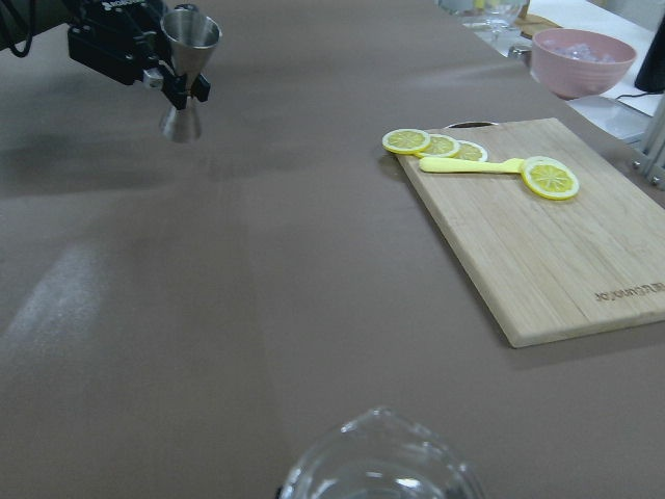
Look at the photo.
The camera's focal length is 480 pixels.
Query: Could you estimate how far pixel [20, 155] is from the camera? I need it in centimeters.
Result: 57.5 cm
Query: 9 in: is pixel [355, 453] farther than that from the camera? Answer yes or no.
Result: yes
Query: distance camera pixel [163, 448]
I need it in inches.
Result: 12.5 in
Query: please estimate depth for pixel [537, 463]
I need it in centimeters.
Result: 31.9 cm
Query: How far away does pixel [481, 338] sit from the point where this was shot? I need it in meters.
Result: 0.394 m
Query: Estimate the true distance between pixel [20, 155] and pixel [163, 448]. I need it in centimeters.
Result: 44.2 cm
